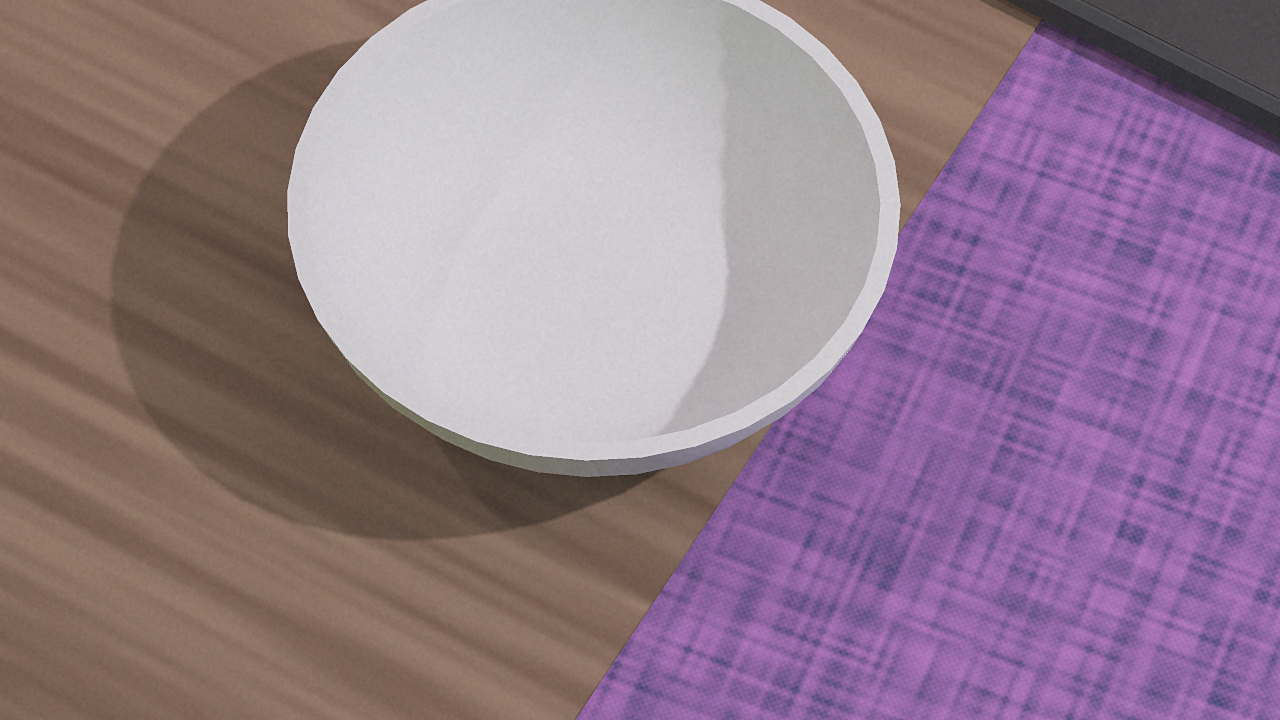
Prompt: From the camera, how far is the bowl seen at [593, 224] (m)? Format: JSON
Response: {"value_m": 0.551}

Prompt: What's the range from the camera to the point at [378, 381] (m)? Format: JSON
Response: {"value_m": 0.505}

Prompt: I'd like the distance from the camera to the point at [838, 255]. In m, please. Format: JSON
Response: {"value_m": 0.534}

Prompt: How far back from the lens is the point at [890, 249] (m)? Format: JSON
Response: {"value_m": 0.518}

Prompt: How far does the camera sit from the point at [640, 406] (m)? Format: JSON
Response: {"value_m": 0.532}

Prompt: Camera-to-point at [726, 614] range (m)? Format: JSON
Response: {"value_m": 0.519}

Prompt: Give me the range from the camera to the point at [698, 393]. In m, please. Format: JSON
Response: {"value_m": 0.533}

